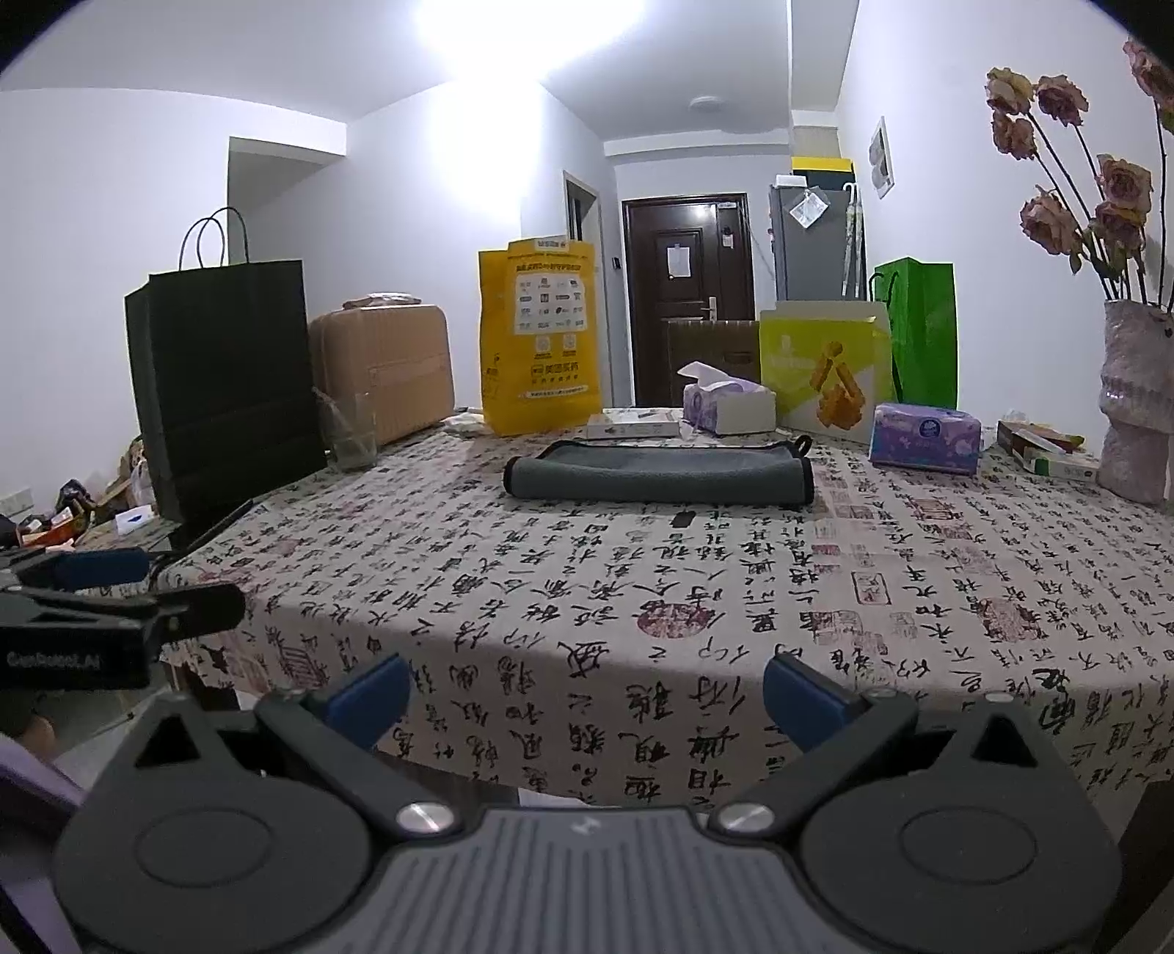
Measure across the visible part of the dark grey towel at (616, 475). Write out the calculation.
Real size ≈ 29.0 cm
Endpoints: (504, 477), (810, 472)
Size in the image = √((810 - 504)² + (477 - 472)²) = 306 px
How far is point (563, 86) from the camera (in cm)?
291.7
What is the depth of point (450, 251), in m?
2.961
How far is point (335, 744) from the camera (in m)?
0.069
